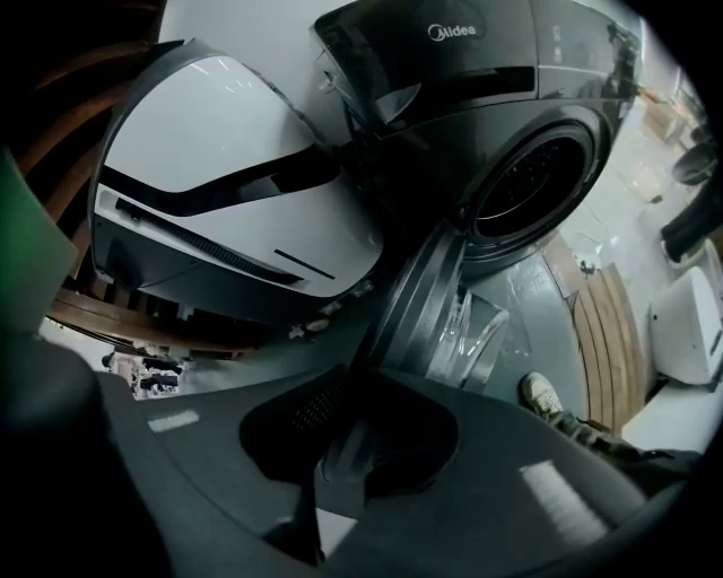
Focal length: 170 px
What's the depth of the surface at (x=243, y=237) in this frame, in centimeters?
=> 33.2
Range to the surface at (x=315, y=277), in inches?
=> 21.4
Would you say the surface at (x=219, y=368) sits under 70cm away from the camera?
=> no
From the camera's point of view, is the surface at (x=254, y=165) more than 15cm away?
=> yes
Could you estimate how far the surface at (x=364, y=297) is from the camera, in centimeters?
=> 88.5
